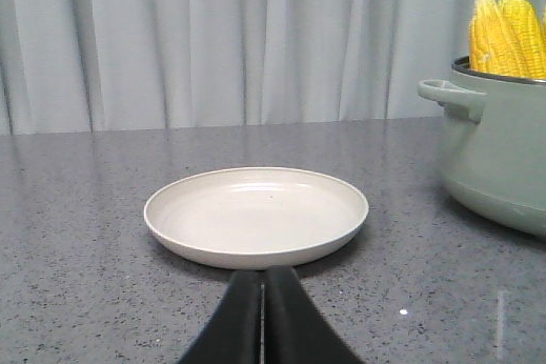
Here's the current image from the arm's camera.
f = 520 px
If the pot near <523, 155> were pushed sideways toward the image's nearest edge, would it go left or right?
right
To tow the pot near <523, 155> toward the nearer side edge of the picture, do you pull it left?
no
